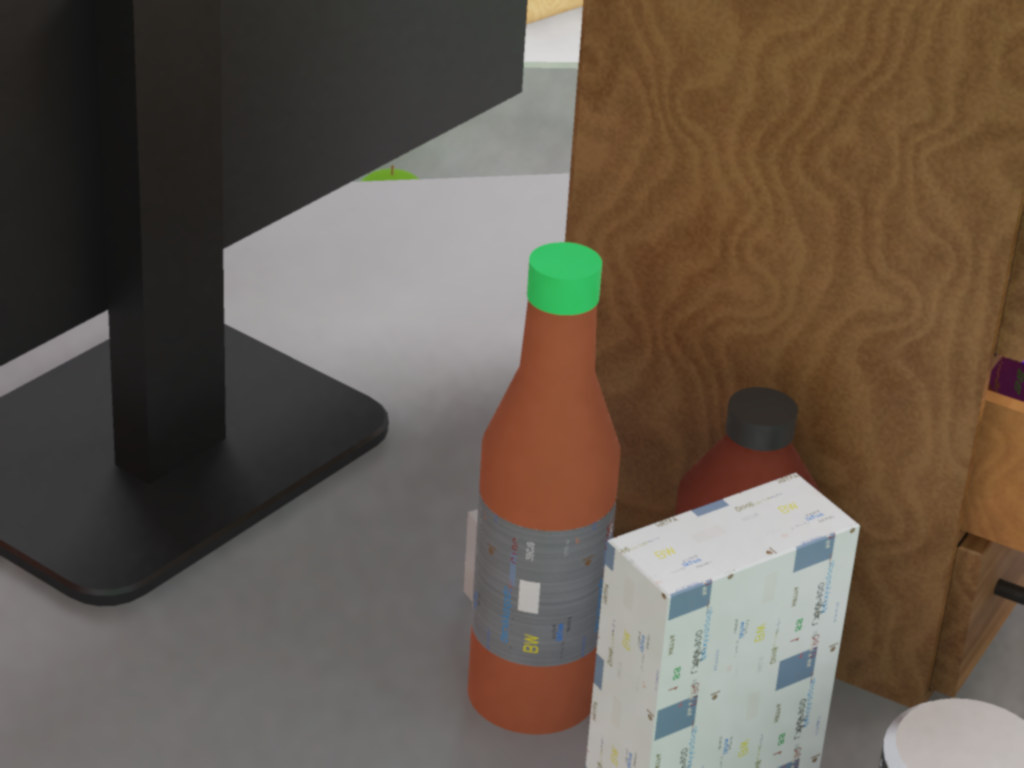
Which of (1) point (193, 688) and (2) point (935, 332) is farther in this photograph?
(1) point (193, 688)

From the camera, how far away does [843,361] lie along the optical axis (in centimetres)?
105.4

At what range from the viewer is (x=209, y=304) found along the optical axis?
120.4 centimetres

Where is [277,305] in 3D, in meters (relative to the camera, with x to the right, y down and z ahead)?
(-0.134, -0.045, 1.389)

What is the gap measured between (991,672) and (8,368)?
0.549 meters

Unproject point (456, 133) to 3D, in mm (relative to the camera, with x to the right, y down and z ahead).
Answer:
(-55, -249, 2409)

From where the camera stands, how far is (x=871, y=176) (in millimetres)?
1004

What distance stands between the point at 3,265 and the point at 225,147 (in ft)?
0.480

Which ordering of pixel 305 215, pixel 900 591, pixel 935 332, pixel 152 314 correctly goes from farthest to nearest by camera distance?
pixel 305 215 > pixel 152 314 > pixel 900 591 > pixel 935 332

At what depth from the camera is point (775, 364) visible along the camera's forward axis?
42.27 inches

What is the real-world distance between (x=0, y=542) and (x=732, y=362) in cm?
36.9

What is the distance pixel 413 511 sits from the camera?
1.232 m

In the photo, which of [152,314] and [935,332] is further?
[152,314]

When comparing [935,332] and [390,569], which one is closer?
[935,332]

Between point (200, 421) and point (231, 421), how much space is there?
3.8 cm

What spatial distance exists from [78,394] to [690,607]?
1.612 feet

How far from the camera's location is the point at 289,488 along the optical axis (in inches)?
48.29

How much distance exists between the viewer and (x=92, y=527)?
119.0cm

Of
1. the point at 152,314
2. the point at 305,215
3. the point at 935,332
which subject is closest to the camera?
the point at 935,332

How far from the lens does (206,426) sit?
1.241 m

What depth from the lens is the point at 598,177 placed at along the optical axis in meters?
1.076

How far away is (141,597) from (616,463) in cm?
26.4

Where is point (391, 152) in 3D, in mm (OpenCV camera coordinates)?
(-66, -127, 1325)
